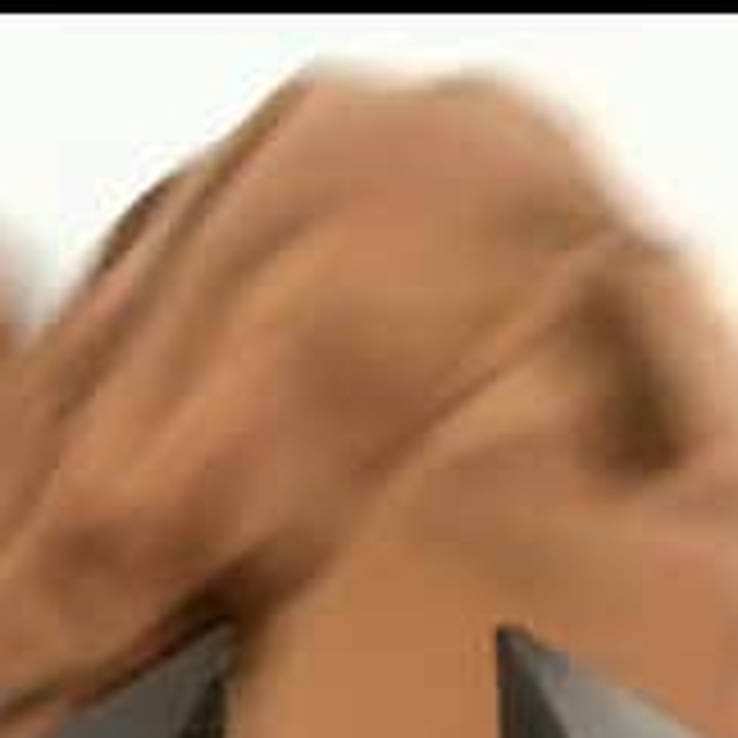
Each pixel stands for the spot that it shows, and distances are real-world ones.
* **measured distance the point at column 207, row 662 to the point at column 302, row 43:** 27.3 cm
* **closest between the point at column 207, row 662 and the point at column 302, row 43:** The point at column 207, row 662
* **the point at column 626, row 731 z distance from camera:** 14.2 cm
